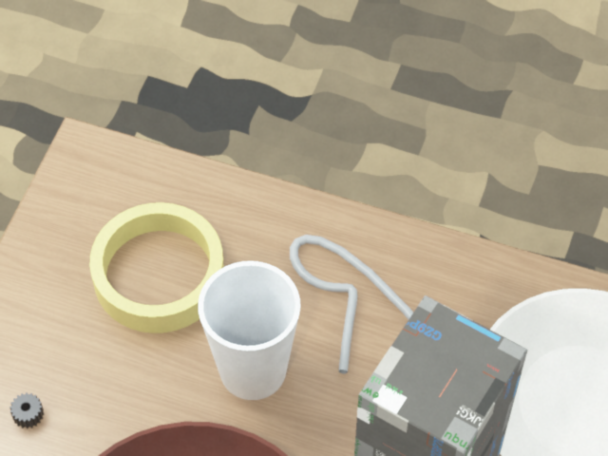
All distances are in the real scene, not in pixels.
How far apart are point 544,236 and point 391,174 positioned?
0.226 m

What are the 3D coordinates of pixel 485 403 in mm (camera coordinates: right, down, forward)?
(99, 95, 844)

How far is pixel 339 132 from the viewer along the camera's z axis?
2184mm

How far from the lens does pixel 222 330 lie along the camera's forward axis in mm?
1056

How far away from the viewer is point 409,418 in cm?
83.9

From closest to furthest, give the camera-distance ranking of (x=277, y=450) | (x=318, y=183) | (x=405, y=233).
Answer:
1. (x=277, y=450)
2. (x=405, y=233)
3. (x=318, y=183)

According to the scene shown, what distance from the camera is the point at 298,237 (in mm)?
1130

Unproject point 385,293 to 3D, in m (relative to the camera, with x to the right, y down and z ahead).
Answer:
(0.058, 0.046, 1.107)

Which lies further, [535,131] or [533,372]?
[535,131]

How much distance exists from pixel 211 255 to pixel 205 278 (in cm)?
2.0

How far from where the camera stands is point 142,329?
1.092 meters

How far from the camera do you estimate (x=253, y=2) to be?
230.9 centimetres

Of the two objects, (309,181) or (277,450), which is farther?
(309,181)

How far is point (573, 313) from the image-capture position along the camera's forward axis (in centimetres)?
108.6

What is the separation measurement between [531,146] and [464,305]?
3.596 feet

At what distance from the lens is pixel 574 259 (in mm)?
2074

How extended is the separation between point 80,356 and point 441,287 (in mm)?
261
